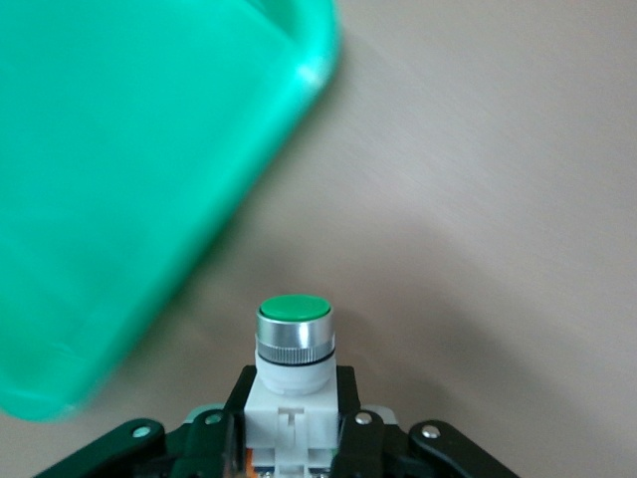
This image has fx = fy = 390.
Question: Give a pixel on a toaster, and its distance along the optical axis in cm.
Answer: I don't see the toaster anywhere in the frame.

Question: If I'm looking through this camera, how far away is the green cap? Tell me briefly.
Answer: 12.2 cm or so.

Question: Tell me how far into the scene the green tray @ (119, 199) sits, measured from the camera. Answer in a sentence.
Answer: The green tray @ (119, 199) sits about 21.2 cm away.

